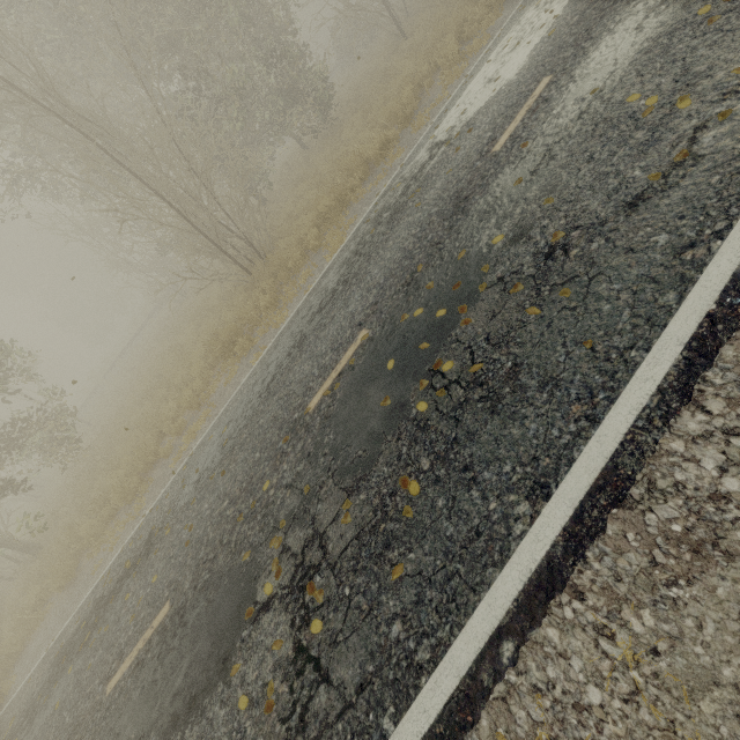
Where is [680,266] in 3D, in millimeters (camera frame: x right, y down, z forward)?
(2486, -829, 2963)

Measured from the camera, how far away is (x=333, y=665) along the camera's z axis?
3191 millimetres

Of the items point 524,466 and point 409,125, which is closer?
point 524,466

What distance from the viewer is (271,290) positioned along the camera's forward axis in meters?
11.0

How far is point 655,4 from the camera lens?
493 centimetres

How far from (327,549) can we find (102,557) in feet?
29.7

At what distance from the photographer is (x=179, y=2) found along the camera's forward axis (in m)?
12.8

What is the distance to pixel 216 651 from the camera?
4.22m

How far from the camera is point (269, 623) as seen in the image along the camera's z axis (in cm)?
390

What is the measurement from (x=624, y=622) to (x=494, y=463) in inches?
50.0

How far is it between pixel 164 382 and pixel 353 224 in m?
9.95

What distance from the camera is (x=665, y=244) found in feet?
10.3

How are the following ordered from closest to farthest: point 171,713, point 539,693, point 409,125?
point 539,693 → point 171,713 → point 409,125

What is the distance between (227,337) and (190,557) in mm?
6329

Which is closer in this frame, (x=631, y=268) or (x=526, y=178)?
(x=631, y=268)

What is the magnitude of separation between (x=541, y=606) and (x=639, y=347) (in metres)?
2.03

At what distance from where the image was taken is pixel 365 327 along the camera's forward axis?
570cm

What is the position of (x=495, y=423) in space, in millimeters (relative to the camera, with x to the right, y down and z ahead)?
(1130, 484, 3334)

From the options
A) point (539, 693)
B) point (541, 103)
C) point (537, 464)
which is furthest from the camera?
point (541, 103)

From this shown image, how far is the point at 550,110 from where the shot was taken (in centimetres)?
532

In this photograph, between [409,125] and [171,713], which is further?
[409,125]

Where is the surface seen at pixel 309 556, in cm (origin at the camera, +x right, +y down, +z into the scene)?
(-66, 203, 402)

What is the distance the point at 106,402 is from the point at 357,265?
24.1 metres
